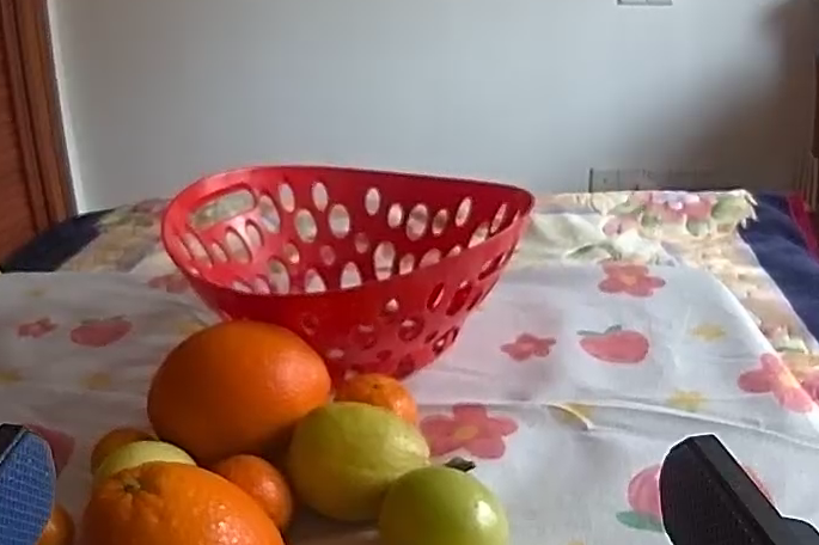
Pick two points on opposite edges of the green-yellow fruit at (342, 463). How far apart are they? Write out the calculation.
Actual size: about 5.8 cm
Endpoints: (304, 504), (392, 412)
Size in the image = sqrt((392 - 304)^2 + (504 - 412)^2) = 127 px
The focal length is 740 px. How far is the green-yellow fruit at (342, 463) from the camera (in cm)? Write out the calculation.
Depth = focal length * actual size / size in the image = 740 * 5.8 / 127 = 33.8 cm
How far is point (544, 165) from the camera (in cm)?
223.3
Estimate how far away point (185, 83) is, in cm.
233.8
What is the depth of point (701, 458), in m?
0.093
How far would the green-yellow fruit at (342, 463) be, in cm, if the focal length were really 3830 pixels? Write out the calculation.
Depth = focal length * actual size / size in the image = 3830 * 5.8 / 127 = 174.9 cm
